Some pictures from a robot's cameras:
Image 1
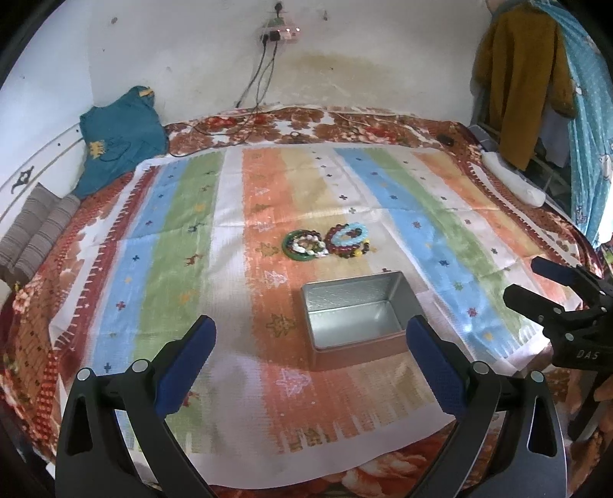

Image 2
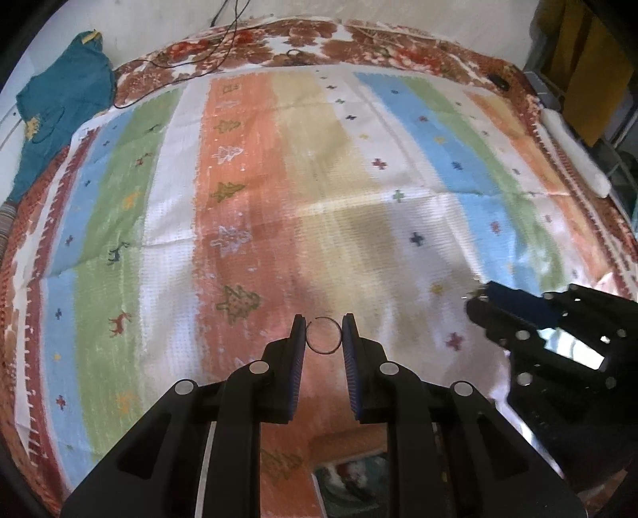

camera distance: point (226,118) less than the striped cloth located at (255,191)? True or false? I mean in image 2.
False.

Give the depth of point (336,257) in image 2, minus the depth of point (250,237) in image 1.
-195 millimeters.

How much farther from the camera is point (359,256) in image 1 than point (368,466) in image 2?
266 millimeters.

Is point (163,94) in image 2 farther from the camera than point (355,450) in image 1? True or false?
True.

